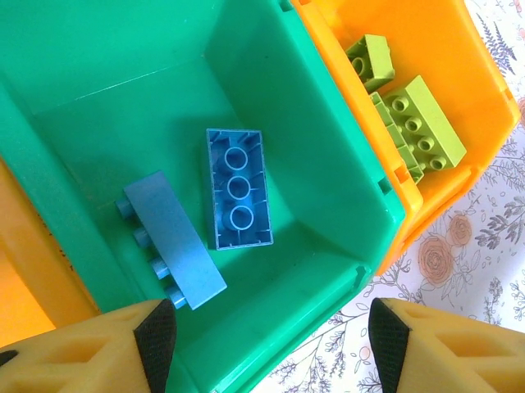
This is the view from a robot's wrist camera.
In image coordinates, is the green container at (x=123, y=65) located right or left of the orange container at (x=459, y=49)?
left

Quick question: up or down in the image to get the gripper closer to the green container at (x=123, y=65)?
up

